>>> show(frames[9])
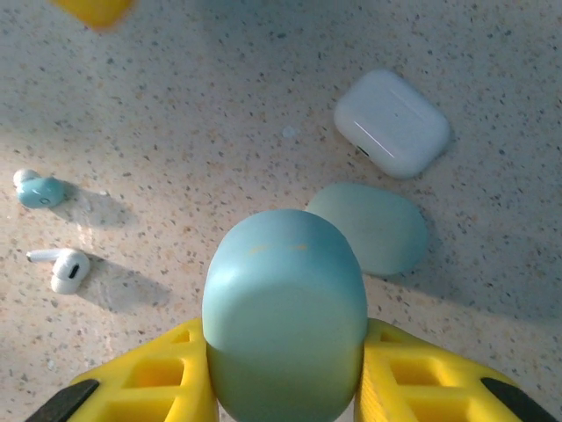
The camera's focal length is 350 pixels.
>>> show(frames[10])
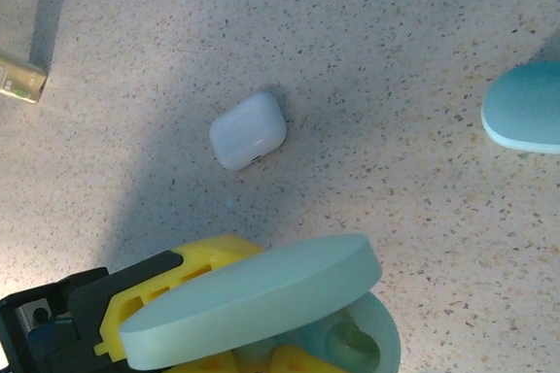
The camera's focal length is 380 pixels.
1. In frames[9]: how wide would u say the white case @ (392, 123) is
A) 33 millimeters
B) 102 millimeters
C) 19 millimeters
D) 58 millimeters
D
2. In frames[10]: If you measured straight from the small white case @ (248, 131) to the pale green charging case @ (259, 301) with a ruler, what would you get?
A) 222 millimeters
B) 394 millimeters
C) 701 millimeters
A
